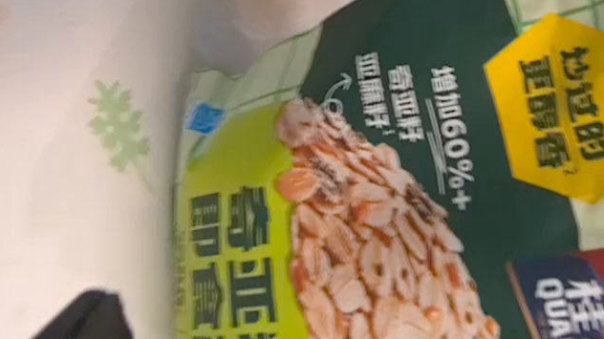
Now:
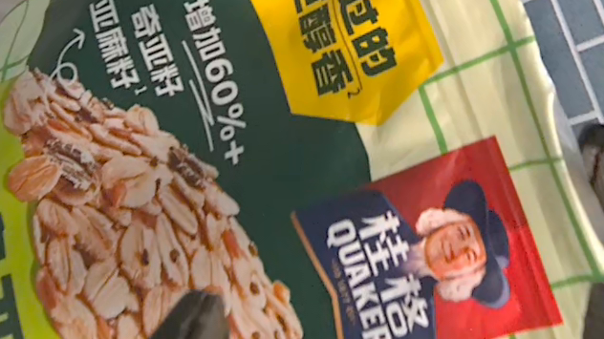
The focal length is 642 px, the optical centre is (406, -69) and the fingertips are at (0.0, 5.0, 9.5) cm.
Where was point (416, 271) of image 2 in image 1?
out of view
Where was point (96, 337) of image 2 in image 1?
[332, 325]
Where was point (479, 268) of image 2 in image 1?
out of view
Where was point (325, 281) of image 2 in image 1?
[531, 326]
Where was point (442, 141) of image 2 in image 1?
out of view
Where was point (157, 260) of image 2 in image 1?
[390, 274]
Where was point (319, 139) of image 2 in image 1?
[537, 205]
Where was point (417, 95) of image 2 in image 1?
out of view
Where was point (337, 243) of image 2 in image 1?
[545, 297]
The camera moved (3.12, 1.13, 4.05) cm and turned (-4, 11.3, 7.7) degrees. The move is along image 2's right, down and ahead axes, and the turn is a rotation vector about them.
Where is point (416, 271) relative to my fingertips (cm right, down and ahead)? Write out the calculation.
Match in image 1: out of view, so can't triangulate
Depth ≈ 13.6 cm
Right of the camera ≈ 0.2 cm
Down from the camera ≈ 6.7 cm
From the fingertips = (right, down, depth) − fingertips = (0.2, 6.7, 13.6) − (0.0, 5.0, 9.5) = (0.2, 1.7, 4.1) cm
Between the fingers? no
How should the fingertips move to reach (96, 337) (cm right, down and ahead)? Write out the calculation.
Match in image 1: (332, 325)
Lens distortion: small
Without the rotation = (332, 325) rotated by (4, -11.3, -7.7) degrees = (257, 293)
Shift in x = 257 − 96 = 161 px
Pixels from centre = 257 − 406 = -149 px
Depth = (focal length × move right − pixels from centre × move ahead) / shift = (642 × 3.12 − (-149) × 4.05) / 161 = (2003.04 − (-603.45)) / 161 = 2606.49 / 161 = 16.2 cm
Right of the camera ≈ -7.8 cm
Down from the camera ≈ 9.6 cm
From the fingertips = (right, down, depth) − fingertips = (-7.8, 9.6, 16.2) − (0.0, 5.0, 9.5) = (-7.8, 4.6, 6.7) cm
Between the fingers? no
